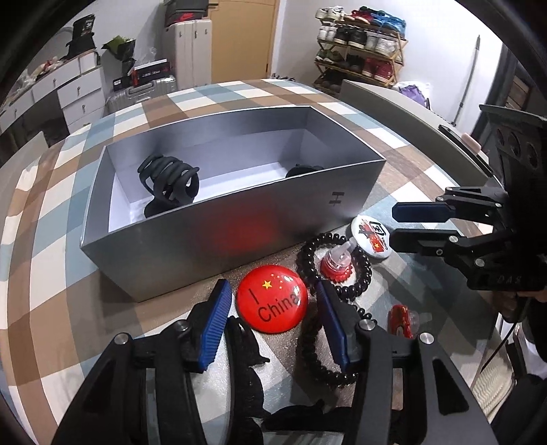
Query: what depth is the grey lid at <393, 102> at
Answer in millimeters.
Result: Looks like 351 millimeters.
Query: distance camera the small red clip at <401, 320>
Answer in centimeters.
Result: Around 10.9 centimeters.
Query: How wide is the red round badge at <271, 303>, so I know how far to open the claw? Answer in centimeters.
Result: Best guess: 4.2 centimeters.
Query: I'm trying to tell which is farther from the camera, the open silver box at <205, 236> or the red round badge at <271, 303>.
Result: That's the red round badge.
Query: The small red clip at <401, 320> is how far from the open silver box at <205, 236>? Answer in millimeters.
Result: Somewhere around 128 millimeters.
